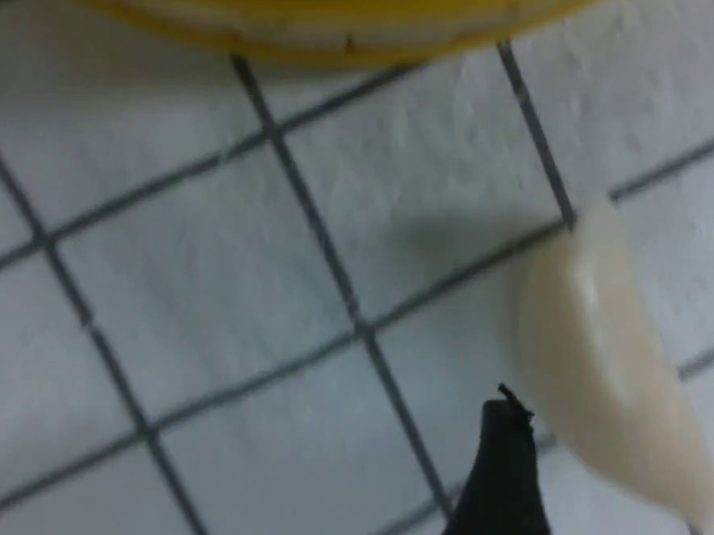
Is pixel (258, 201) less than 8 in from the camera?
yes
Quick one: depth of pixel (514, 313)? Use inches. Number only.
6.9
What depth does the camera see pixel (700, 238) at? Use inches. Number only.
6.8
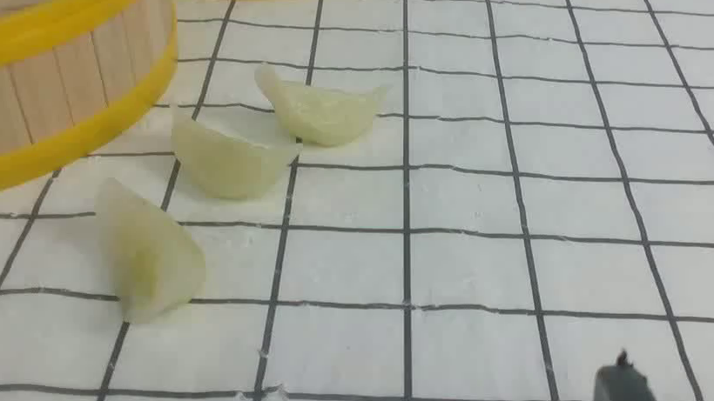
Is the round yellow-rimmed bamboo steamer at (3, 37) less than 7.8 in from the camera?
no
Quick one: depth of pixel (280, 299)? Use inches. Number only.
11.2
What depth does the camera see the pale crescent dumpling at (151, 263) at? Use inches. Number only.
10.8
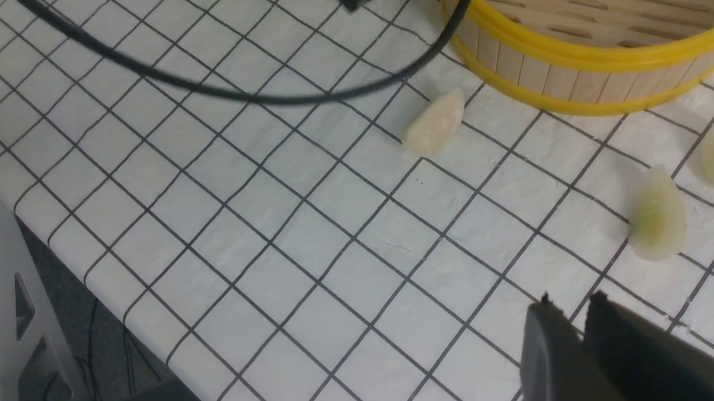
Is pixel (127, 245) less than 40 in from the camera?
yes
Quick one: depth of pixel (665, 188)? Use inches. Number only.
13.2
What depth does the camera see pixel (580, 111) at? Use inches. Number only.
15.0
